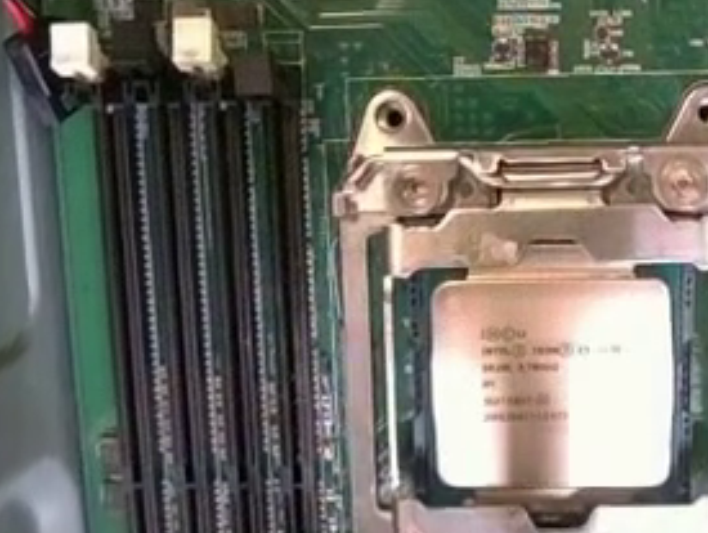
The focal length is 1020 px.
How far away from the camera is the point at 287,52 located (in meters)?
0.185

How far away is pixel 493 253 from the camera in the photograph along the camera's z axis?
175 millimetres

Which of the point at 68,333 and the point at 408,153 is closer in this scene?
the point at 408,153

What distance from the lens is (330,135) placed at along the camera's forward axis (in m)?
0.186

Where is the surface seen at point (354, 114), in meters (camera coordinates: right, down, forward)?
(0.000, -0.027, 0.184)

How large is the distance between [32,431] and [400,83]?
9.1 centimetres

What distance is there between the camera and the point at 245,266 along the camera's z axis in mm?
188

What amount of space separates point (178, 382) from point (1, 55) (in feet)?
0.213

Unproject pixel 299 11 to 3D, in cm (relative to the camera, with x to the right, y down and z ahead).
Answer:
(-0.9, -4.5, 18.3)

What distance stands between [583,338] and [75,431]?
0.099 meters

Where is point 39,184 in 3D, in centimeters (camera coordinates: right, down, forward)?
(-5.6, -1.5, 19.0)

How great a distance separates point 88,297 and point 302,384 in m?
0.043

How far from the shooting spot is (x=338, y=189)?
0.602ft

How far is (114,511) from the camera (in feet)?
0.663

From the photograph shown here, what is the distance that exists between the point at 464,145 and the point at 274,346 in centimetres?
5.1

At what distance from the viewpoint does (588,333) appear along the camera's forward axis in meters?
0.174

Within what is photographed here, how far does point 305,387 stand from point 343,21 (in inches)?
2.61

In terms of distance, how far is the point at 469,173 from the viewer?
0.179m

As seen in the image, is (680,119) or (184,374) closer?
(680,119)

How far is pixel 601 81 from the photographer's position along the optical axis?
176 millimetres
